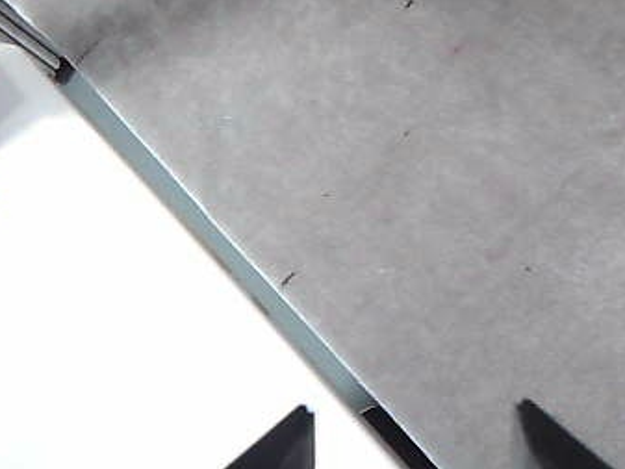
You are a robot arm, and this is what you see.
(1) Can you tell how far the spot at column 101, row 112 is from the camera (millimetres)? Digits only.
Solution: 512
(2) hey which is further back, the spot at column 525, row 464 or the white board at pixel column 26, row 345
Solution: white board at pixel column 26, row 345
(3) Tell me the distance between the camera and the spot at column 12, row 340. I need it in millimetres. Digits only.
Solution: 466
(4) Find the real distance, not the image one, between the white board at pixel column 26, row 345 and the spot at column 425, row 178. I need it in millimetres. Digits only.
Solution: 230
(5) Depth of the spot at column 425, row 178 from the viewer (millimetres)? Digits only.
Solution: 389
(6) Which is nearer to the camera, would you say: the spot at column 536, row 358 or the spot at column 158, row 410?
Solution: spot at column 536, row 358
(7) How far does the camera sit from the spot at column 191, row 338 (millimetres)? Digits only.
Solution: 415
